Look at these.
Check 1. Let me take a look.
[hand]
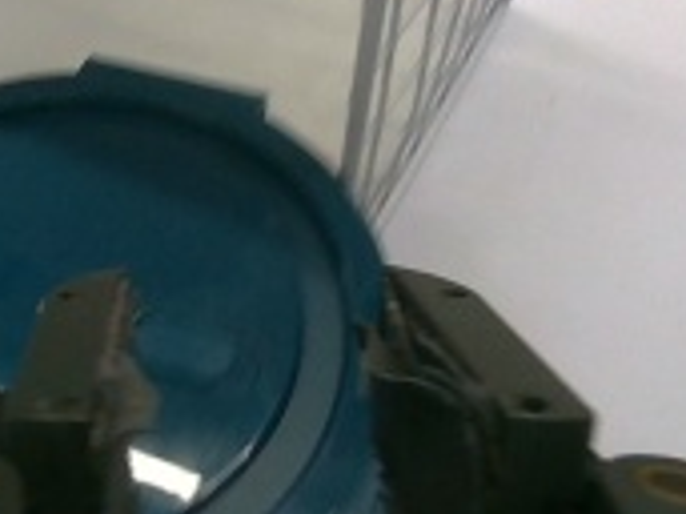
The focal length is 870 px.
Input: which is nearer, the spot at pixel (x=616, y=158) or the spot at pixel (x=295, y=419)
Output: the spot at pixel (x=295, y=419)
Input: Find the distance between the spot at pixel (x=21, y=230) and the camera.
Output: around 0.200 metres
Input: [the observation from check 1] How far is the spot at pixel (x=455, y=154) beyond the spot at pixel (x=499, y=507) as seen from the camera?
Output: around 0.229 metres
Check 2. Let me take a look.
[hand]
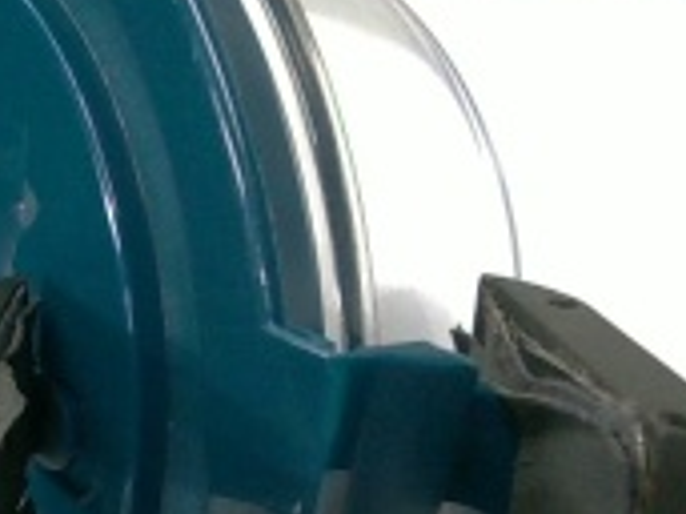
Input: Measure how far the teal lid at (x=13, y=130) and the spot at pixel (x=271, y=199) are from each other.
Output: around 0.052 metres
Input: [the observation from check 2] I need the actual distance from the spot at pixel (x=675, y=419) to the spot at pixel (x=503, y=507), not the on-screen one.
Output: around 0.024 metres
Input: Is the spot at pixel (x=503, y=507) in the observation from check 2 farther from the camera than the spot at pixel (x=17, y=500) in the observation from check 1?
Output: yes
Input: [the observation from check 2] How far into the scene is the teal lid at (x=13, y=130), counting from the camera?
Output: around 0.114 metres
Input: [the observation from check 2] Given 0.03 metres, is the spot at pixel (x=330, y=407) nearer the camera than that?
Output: no
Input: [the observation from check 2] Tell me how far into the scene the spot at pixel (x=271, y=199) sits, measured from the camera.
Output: around 0.080 metres
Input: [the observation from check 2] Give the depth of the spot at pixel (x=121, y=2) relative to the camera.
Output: around 0.091 metres
